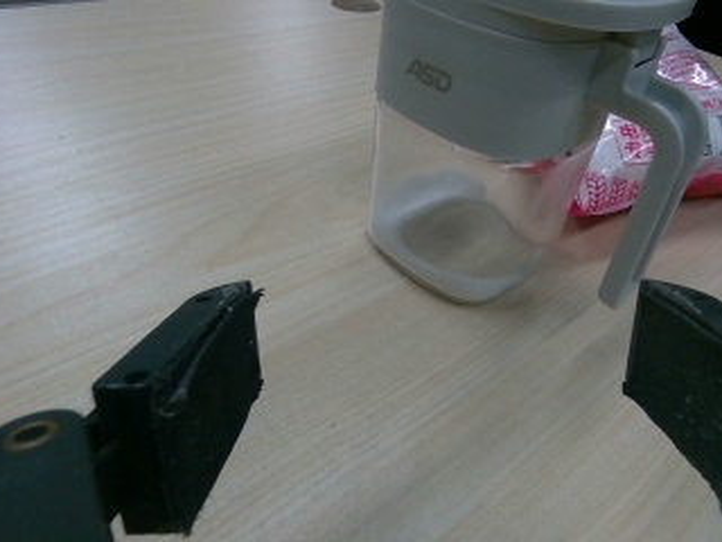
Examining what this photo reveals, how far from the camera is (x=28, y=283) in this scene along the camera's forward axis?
194 millimetres

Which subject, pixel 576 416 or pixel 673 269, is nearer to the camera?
pixel 576 416

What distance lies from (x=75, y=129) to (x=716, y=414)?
309 millimetres

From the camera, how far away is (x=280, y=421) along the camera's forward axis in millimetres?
157

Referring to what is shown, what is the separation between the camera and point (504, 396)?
16.7 cm

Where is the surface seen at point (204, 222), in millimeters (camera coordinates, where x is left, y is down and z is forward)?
(70, -22, 227)

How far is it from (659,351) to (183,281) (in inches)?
6.69

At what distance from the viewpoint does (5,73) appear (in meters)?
0.32

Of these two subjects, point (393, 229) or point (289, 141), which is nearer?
point (393, 229)

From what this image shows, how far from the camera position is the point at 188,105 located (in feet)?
1.01

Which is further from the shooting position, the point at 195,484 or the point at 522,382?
the point at 522,382

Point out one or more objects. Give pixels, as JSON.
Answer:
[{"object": "clear jar", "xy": [497, 136]}]

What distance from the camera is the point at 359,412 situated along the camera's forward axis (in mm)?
161

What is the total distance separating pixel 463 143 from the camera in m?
0.15

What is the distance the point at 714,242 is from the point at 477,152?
0.17 m

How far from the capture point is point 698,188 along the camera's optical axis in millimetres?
238

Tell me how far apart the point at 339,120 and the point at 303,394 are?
0.643 ft

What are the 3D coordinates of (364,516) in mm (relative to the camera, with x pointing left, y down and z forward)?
(-1, 69, 137)
